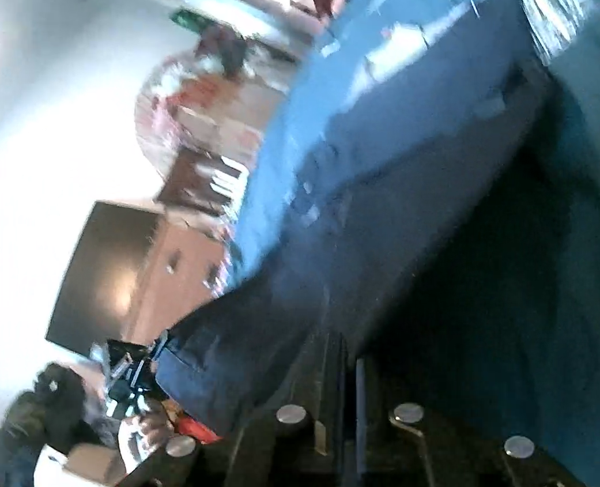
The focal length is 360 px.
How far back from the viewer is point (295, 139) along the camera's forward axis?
815 mm

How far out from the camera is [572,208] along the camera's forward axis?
16.2cm

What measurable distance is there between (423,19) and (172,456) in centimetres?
58.9

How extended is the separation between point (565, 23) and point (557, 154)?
13.4cm

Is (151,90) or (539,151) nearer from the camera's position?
(539,151)

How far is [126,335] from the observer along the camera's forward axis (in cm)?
147.7

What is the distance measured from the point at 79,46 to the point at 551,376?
121.52 inches

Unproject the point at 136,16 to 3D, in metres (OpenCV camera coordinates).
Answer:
(-1.469, -1.925, 2.339)

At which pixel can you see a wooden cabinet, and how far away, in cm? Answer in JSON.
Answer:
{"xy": [124, 272], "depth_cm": 166.7}

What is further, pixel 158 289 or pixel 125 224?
pixel 125 224

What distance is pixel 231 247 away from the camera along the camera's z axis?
3.262 ft

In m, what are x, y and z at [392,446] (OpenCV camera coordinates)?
(0.020, 0.048, 0.071)

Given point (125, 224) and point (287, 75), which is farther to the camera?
point (287, 75)

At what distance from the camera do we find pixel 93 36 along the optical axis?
2100 mm

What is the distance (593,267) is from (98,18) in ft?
10.953

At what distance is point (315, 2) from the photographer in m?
1.524

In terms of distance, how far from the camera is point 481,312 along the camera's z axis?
0.189 metres

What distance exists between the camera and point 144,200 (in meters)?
2.010
